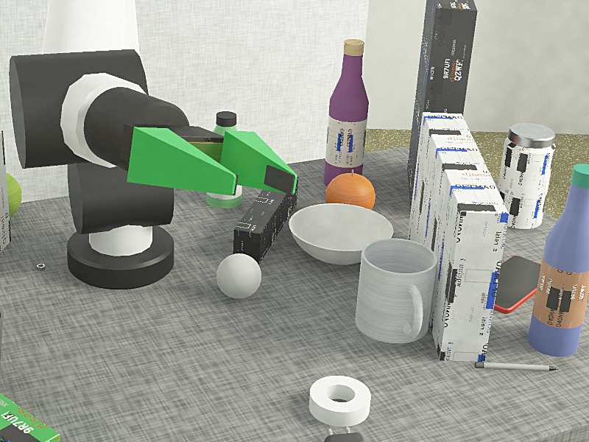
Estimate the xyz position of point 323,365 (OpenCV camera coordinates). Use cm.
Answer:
(3.3, 16.5, 119.4)

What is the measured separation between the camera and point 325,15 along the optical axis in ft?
6.433

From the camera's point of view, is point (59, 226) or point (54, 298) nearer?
point (54, 298)

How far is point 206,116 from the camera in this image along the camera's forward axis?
76.36 inches

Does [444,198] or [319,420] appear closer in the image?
[319,420]

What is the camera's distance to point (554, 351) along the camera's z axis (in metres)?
1.234

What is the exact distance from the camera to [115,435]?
1060 millimetres

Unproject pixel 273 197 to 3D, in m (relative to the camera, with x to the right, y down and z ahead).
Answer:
(-0.030, -0.033, 1.476)

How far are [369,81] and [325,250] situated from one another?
2.505 metres

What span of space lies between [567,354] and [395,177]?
52.4 cm

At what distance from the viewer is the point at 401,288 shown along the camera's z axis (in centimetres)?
120.9

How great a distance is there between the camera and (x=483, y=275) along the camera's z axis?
1.165 m

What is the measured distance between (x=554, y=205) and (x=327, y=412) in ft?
7.952

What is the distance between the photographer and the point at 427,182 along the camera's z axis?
4.398 ft

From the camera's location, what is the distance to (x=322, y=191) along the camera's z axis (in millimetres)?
1615

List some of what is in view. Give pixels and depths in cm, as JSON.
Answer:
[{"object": "box", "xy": [263, 223], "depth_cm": 140.2}, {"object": "bowl", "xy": [338, 231], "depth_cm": 147.5}]

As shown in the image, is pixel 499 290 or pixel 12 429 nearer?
pixel 12 429

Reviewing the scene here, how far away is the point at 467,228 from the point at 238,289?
0.307m
